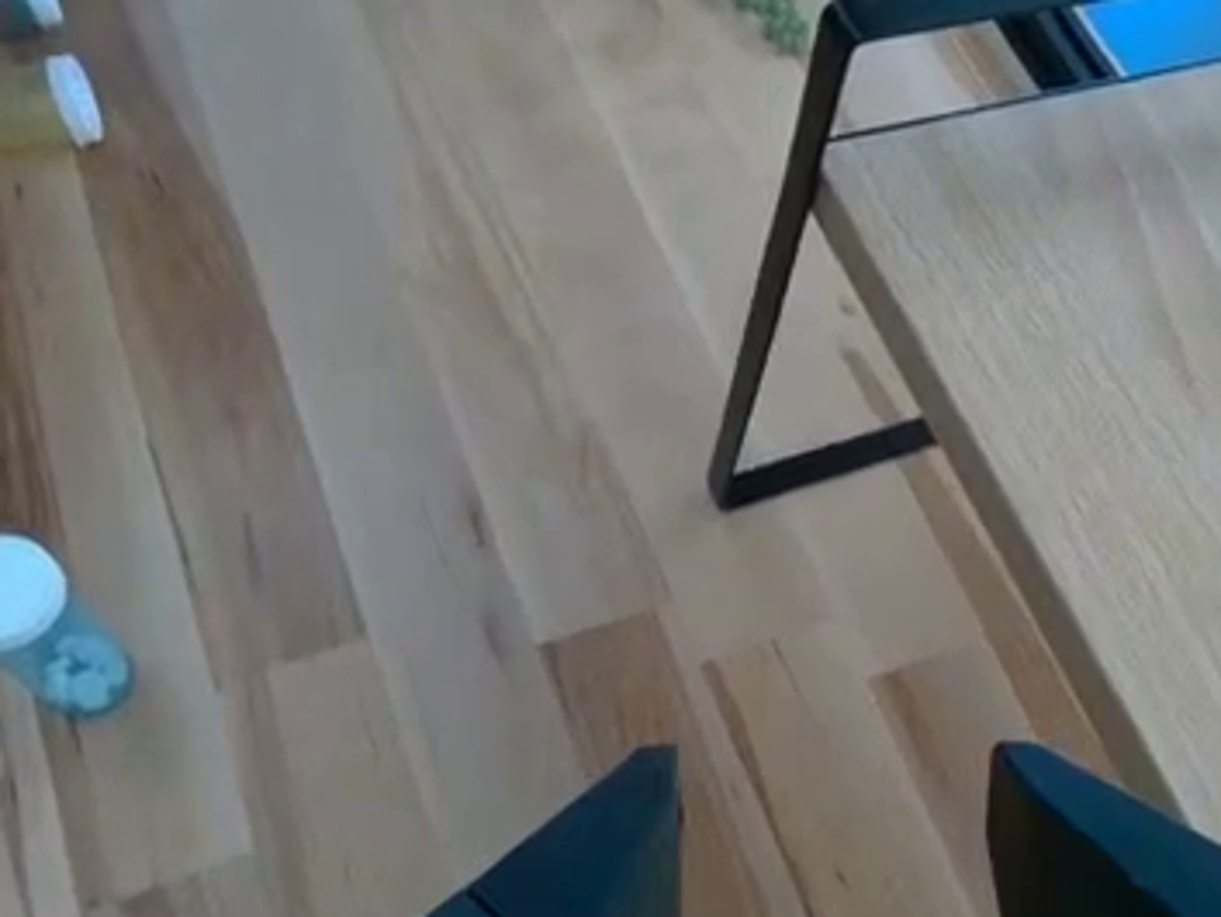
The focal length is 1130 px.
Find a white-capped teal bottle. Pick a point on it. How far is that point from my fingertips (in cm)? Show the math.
Where the fingertips would meet: at (858, 787), depth ≈ 10.9 cm
White-capped teal bottle: at (8, 610), depth ≈ 25.3 cm
Forward = object depth - fingertip depth = 25.3 - 10.9 = 14.4 cm
Right of the fingertips ≈ -17.9 cm
Down from the fingertips ≈ -1.5 cm
Total distance = √(forward² + right² + down²) = √(14.4² + (-17.9)² + (-1.5)²) = 23.0 cm
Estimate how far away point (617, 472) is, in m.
0.366
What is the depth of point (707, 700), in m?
0.341
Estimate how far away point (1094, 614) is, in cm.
20.0
